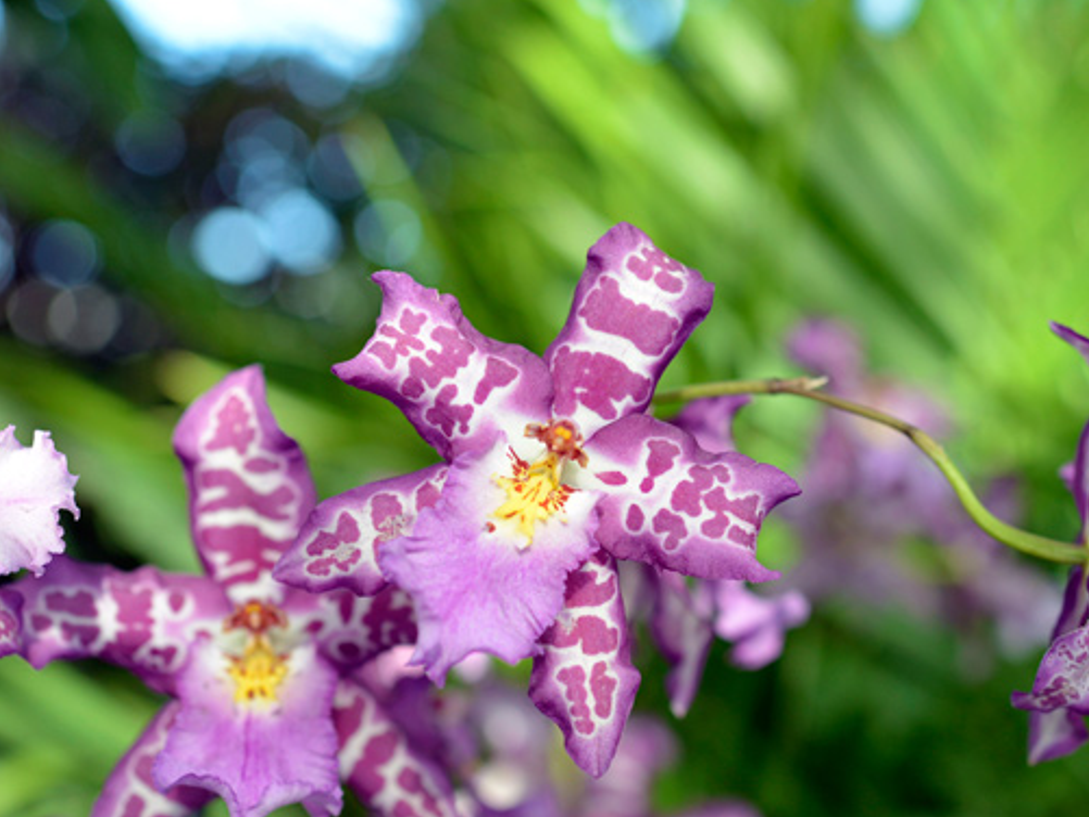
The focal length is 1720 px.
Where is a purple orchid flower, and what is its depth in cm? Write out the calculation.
Position in the image: (542, 485)
Edges: (437, 681), (624, 224)
Size in the image = √((624 - 437)² + (681 - 224)²) = 494 px
Actual size ≈ 6.4 cm
Depth = focal length × actual size / size in the image = 1720 × 6.4 / 494 = 22.3 cm
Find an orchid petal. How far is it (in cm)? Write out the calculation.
Position in the image: (622, 329)
Edges: (577, 426), (659, 250)
Size in the image = √((659 - 577)² + (426 - 250)²) = 194 px
Actual size ≈ 2.6 cm
Depth = focal length × actual size / size in the image = 1720 × 2.6 / 194 = 23.1 cm
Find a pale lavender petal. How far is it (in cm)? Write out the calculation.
Position in the image: (483, 570)
Edges: (420, 663), (579, 494)
Size in the image = √((579 - 420)² + (663 - 494)²) = 232 px
Actual size ≈ 2.9 cm
Depth = focal length × actual size / size in the image = 1720 × 2.9 / 232 = 21.5 cm
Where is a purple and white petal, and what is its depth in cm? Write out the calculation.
Position in the image: (242, 485)
Edges: (231, 374), (253, 598)
Size in the image = √((253 - 231)² + (598 - 374)²) = 225 px
Actual size ≈ 3.2 cm
Depth = focal length × actual size / size in the image = 1720 × 3.2 / 225 = 24.5 cm
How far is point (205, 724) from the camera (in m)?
0.23
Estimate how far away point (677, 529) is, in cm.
22.1
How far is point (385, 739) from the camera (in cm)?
24.8
